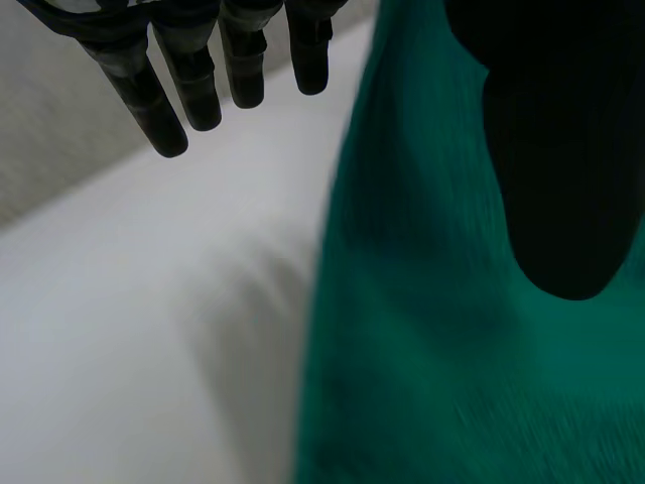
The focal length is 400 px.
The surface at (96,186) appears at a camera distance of 503 millimetres.
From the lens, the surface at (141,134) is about 561 millimetres away.
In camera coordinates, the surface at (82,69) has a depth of 492 millimetres.
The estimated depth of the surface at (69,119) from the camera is 505 millimetres.
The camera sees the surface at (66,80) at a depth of 487 millimetres.
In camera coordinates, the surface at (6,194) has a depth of 500 millimetres.
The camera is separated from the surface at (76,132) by 516 millimetres.
